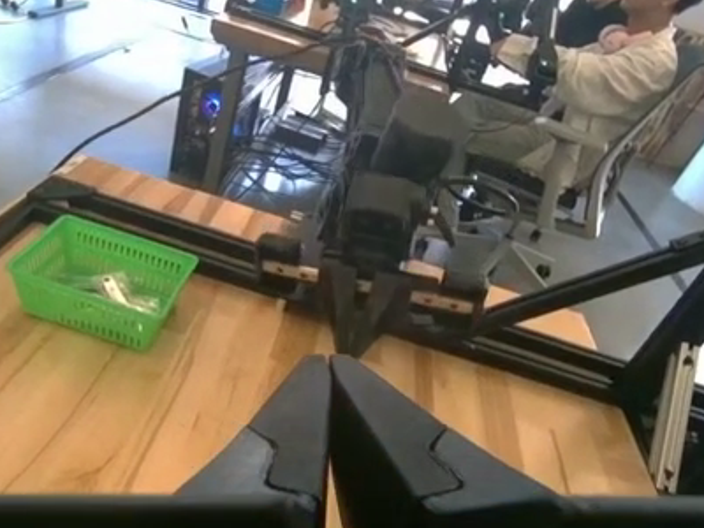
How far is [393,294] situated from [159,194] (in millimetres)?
460

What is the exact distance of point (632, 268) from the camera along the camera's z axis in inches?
23.68

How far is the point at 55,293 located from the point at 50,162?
2.251 meters

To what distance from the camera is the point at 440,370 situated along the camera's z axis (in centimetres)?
64.5

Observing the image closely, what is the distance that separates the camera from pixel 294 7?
2074 mm

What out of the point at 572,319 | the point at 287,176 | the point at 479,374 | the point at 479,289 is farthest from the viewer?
the point at 287,176

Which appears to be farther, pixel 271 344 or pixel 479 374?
pixel 479 374

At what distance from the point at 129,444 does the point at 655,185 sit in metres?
5.084

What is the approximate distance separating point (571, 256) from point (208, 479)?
124.43 inches

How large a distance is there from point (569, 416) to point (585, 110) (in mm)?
1640

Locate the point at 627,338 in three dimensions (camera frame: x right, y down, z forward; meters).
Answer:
(1.155, 0.321, 2.552)

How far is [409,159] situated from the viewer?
0.455m

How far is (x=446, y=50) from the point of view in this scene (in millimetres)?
2064

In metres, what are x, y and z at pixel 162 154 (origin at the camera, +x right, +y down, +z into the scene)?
(-0.949, -0.550, 2.775)

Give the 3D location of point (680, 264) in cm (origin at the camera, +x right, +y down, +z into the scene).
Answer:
(31.6, 0.2, 59.3)

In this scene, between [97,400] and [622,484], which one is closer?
[97,400]

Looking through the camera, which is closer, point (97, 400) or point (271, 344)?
point (97, 400)

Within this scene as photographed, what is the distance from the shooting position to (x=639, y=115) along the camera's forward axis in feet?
6.705

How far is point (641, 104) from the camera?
202.0 centimetres

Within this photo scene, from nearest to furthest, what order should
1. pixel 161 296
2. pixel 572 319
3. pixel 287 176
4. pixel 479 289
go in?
1. pixel 479 289
2. pixel 161 296
3. pixel 572 319
4. pixel 287 176

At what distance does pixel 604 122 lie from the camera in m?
2.054

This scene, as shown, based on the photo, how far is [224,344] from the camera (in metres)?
0.570

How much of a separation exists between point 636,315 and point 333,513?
103.95 inches
